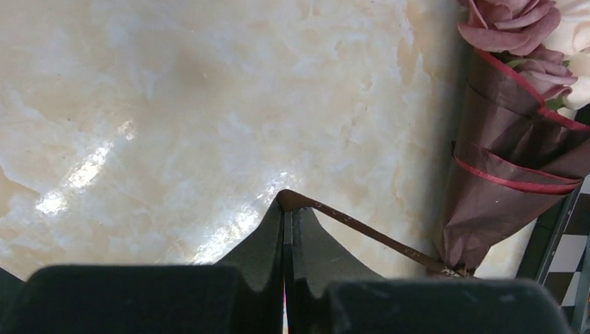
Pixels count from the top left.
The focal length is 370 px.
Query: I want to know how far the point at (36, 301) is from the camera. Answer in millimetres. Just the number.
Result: 32
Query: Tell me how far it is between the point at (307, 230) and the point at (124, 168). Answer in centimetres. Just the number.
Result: 13.4
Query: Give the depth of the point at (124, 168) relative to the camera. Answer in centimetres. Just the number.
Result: 19.8
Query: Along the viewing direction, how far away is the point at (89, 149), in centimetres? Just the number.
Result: 19.0
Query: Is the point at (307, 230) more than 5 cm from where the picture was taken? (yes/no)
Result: yes
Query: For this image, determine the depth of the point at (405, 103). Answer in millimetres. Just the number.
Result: 245
